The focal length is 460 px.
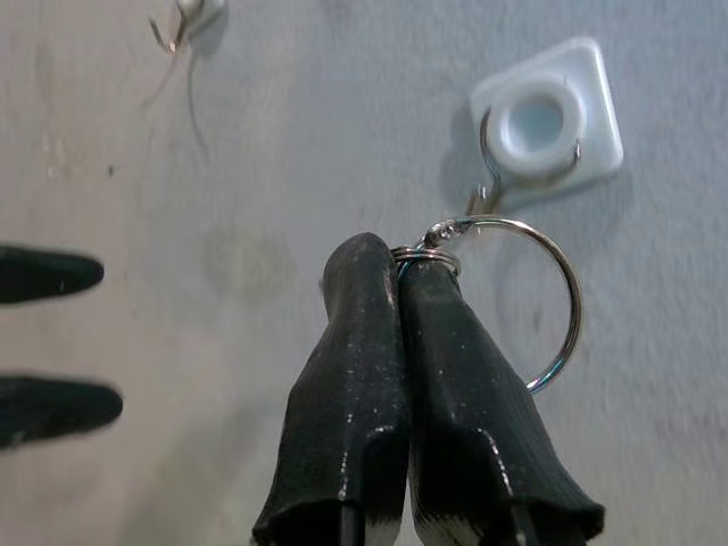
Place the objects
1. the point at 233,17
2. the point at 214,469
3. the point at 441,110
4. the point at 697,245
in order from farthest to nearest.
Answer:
the point at 214,469, the point at 233,17, the point at 441,110, the point at 697,245

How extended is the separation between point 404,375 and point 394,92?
141 mm

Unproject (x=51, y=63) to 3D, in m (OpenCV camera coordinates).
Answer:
(-0.304, -0.200, 0.443)

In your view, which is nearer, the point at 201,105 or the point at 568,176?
the point at 568,176

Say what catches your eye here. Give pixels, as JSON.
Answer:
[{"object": "thin silver key ring", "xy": [545, 298]}]

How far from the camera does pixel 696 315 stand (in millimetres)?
122

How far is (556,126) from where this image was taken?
13.4cm

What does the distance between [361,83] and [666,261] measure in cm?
12.9

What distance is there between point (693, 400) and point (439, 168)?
0.104 metres

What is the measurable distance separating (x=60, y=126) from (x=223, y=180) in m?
0.294

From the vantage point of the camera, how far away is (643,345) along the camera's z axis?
0.429 ft

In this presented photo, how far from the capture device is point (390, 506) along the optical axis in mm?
60

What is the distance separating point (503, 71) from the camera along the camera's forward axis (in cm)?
14.5

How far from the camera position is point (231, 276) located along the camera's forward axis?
0.265 metres

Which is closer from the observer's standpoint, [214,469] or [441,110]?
[441,110]

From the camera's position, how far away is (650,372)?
0.429ft

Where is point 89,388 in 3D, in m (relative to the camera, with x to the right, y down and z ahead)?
(-0.106, 0.047, 0.176)

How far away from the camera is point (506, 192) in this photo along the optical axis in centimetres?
14.6
